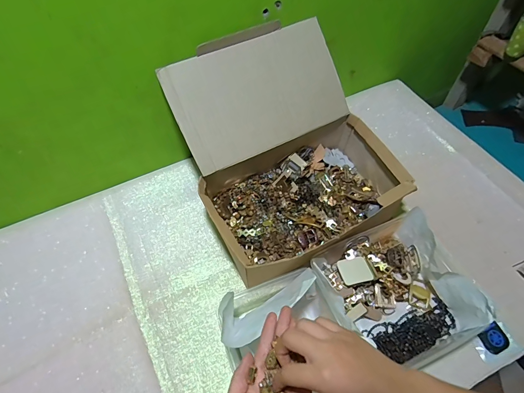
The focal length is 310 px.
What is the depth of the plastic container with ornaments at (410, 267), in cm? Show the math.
Endpoints: (364, 233), (445, 355)
Actual span ~ 22.9 cm
Apparent span = sqrt((445 - 364)**2 + (355 - 233)**2) = 146 px
Distance = focal length * actual span / apparent span = 310 * 22.9 / 146 = 48.6 cm
